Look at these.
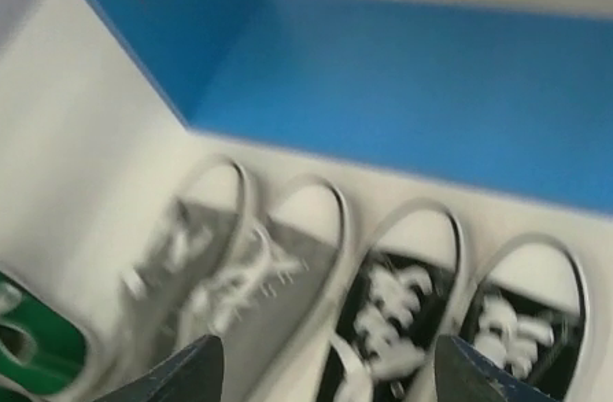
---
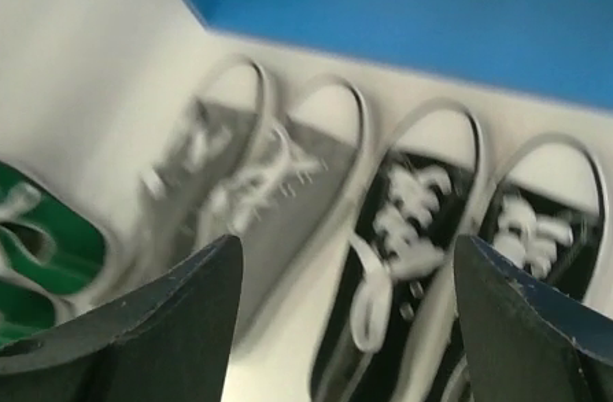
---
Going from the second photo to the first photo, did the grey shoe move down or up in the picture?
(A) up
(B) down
B
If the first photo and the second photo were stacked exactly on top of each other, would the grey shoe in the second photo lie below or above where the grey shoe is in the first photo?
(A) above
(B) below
A
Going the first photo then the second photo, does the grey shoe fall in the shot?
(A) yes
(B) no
B
